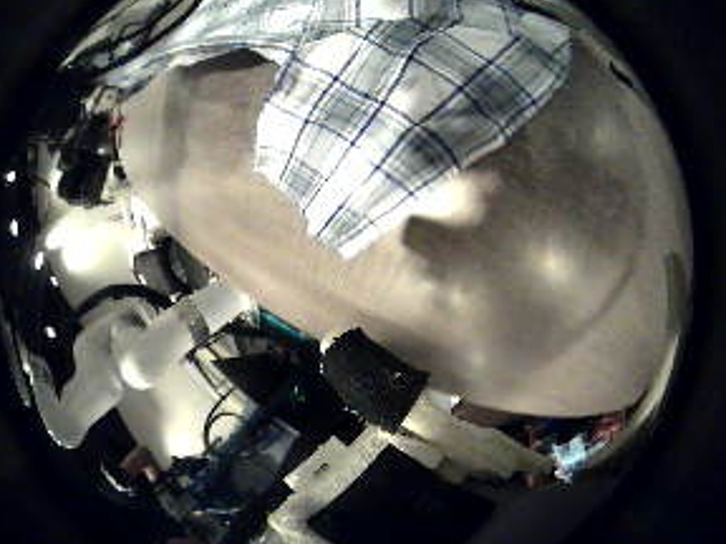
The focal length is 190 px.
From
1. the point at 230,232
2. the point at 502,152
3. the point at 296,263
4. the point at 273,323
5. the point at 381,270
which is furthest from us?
the point at 273,323

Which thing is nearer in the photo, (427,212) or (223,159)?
(427,212)

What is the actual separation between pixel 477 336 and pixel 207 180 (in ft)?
1.119

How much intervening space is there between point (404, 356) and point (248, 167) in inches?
9.64

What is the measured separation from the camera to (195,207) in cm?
21.3

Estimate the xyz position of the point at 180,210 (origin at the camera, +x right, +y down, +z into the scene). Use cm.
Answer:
(-32.3, -10.9, 23.5)

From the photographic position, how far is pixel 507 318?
0.128 meters

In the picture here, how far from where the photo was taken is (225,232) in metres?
0.206

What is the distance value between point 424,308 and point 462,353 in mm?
61

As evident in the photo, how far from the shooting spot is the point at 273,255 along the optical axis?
0.188 m

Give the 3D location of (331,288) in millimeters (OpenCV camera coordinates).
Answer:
(-30, 16, 178)

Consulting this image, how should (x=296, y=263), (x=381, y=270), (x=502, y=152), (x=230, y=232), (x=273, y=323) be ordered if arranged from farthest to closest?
(x=273, y=323) > (x=230, y=232) > (x=296, y=263) > (x=381, y=270) > (x=502, y=152)

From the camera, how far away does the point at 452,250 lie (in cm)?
12.3

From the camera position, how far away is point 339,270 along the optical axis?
0.165 metres

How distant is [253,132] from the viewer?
0.131m

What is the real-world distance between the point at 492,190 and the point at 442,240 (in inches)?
1.81

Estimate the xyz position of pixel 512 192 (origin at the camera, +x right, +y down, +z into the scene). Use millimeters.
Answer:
(92, -47, 93)

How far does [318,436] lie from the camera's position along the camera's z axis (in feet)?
0.904

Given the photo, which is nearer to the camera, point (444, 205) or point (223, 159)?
point (444, 205)

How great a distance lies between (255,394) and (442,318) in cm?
39.1

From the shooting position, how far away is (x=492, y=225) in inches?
4.20

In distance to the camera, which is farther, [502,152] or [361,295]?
[361,295]

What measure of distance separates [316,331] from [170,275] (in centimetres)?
164.7
